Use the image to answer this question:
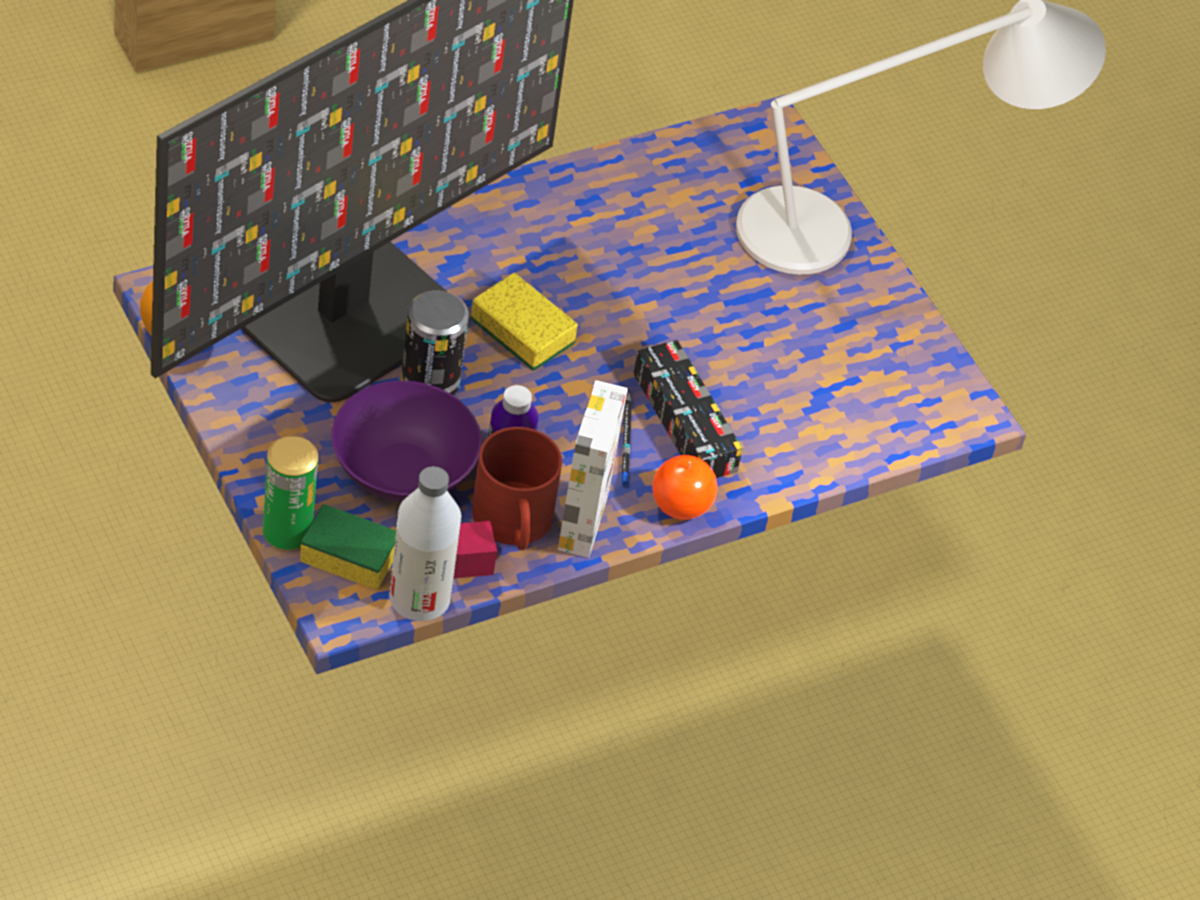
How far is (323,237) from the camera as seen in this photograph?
3902 millimetres

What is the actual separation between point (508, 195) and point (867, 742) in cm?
97.7

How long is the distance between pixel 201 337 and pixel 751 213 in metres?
0.728

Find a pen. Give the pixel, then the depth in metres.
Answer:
[626, 440], 3.989 metres

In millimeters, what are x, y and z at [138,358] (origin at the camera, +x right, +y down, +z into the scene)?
(-647, -128, 5038)

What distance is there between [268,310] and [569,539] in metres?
0.414

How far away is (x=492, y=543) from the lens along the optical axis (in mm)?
3830

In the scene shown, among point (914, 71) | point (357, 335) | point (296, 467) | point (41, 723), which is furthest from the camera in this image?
point (914, 71)

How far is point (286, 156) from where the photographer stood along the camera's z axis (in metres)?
3.748

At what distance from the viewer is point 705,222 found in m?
4.233

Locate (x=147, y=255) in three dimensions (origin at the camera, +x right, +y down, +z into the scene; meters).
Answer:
(-0.650, -0.279, 5.166)

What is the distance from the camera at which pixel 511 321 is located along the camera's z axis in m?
4.050

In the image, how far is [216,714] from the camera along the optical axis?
4.658 metres

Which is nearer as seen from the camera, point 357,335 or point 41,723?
point 357,335

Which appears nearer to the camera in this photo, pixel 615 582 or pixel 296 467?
pixel 296 467

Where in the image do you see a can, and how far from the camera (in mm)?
[289,491], 3765 mm

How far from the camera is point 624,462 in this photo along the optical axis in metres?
3.969

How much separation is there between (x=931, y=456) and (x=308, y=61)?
86.4 cm

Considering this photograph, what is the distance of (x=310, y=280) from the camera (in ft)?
12.923
